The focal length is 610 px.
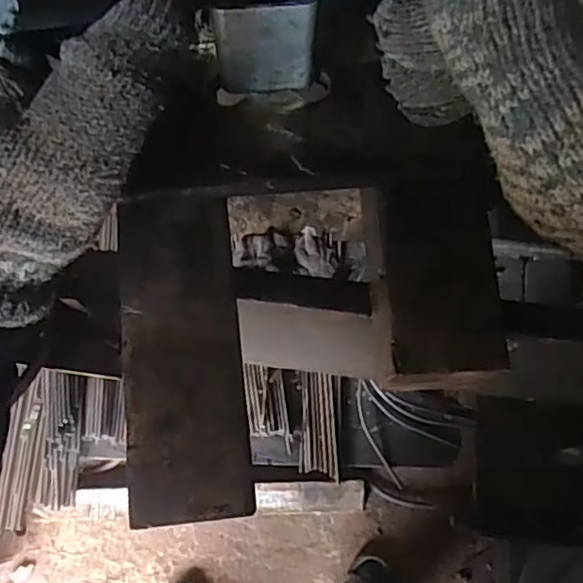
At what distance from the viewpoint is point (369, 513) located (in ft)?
3.830

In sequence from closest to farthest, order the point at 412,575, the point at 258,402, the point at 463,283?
the point at 463,283, the point at 258,402, the point at 412,575

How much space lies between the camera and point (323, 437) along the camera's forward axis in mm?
828

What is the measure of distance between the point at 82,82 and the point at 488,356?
0.187m

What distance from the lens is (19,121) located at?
178mm

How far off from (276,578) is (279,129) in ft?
3.481

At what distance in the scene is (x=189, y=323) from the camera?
26.1 centimetres

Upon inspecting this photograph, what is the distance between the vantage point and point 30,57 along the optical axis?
178 millimetres

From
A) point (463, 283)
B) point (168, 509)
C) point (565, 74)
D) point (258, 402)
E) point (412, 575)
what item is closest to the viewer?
point (565, 74)

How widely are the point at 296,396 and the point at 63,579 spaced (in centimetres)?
66.7

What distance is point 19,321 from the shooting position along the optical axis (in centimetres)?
21.9

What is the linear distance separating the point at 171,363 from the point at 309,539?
1.006 meters

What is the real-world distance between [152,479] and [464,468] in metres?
0.681

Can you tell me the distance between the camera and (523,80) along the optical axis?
156mm

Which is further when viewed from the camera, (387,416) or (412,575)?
(412,575)

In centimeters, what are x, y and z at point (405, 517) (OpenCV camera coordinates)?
(21.3, 42.4, 115.7)

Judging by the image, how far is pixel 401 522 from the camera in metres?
1.158

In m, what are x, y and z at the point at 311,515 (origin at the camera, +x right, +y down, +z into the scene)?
(0.037, 0.416, 1.137)

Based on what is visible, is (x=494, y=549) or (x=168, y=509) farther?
(x=494, y=549)

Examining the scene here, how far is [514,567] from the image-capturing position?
1056mm

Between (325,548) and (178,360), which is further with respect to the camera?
(325,548)

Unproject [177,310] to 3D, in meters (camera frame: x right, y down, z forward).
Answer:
(-0.049, 0.008, 0.261)

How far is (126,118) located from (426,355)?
15.3 cm
